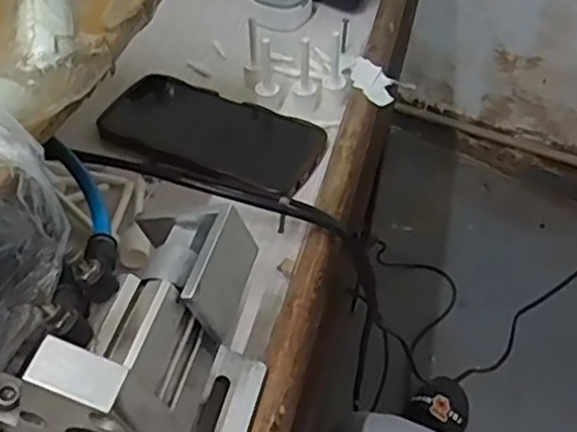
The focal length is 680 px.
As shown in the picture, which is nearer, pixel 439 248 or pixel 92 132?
pixel 92 132

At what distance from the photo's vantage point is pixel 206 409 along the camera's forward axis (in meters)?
0.350

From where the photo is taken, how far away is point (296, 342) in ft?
1.280

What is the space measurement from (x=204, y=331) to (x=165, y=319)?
0.086ft

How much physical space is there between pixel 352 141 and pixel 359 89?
2.37 inches

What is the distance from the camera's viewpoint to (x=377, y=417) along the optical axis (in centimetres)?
61.9

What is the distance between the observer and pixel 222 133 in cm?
56.0

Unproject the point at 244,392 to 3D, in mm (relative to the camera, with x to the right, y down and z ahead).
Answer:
(-23, 92, 354)

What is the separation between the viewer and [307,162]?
49.6cm

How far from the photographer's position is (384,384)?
1.087 m

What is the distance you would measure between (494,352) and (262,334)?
38.07 inches

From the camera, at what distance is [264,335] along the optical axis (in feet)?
1.313

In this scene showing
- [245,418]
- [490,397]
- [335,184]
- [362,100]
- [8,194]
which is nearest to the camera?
[8,194]

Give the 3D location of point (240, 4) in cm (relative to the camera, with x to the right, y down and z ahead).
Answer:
(-4.6, -20.3, 64.6)

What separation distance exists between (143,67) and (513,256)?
3.176ft

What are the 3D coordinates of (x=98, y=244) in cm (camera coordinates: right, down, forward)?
(-8.8, 1.3, 31.4)

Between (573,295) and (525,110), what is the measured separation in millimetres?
434

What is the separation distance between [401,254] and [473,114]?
41.3cm

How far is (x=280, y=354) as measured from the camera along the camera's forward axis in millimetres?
383

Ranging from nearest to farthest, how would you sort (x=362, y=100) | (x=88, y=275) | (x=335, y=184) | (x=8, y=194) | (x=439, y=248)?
(x=8, y=194)
(x=88, y=275)
(x=335, y=184)
(x=362, y=100)
(x=439, y=248)

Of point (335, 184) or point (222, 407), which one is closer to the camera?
point (222, 407)

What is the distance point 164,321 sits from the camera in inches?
11.87

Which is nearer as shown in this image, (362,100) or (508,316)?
(362,100)
